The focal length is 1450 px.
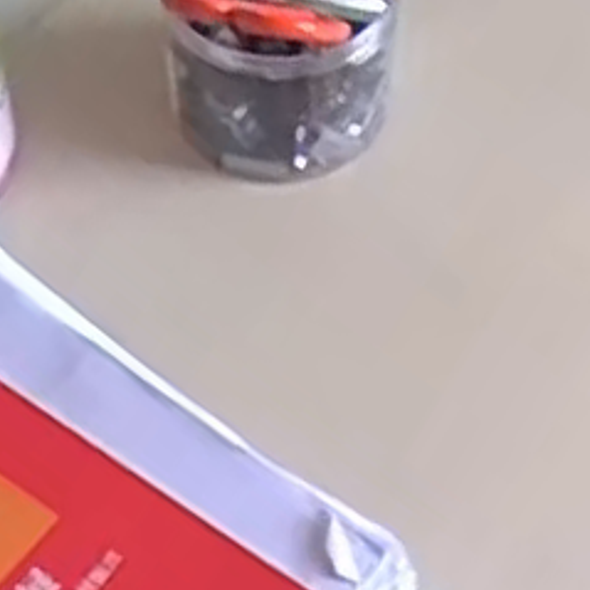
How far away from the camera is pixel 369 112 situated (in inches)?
30.18

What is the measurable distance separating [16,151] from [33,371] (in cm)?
21.0

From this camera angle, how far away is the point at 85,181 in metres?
0.781

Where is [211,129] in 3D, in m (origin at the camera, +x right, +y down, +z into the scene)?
(-0.044, -0.087, 0.766)

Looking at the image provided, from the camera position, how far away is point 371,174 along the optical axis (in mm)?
790

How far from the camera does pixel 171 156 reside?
0.799 m

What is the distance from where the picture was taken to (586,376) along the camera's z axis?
0.883 metres

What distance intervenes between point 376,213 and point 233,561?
1.021 feet

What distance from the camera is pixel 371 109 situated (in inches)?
30.21

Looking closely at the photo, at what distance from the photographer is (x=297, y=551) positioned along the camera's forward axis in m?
0.547

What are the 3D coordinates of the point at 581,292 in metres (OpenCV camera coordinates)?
(0.171, -0.001, 0.866)

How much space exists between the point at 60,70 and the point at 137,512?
333 millimetres

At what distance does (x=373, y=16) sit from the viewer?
75.3cm

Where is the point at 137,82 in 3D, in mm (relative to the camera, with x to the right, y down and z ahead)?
(-88, -118, 812)

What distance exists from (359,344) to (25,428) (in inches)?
11.32

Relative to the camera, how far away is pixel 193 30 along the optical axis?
702 mm
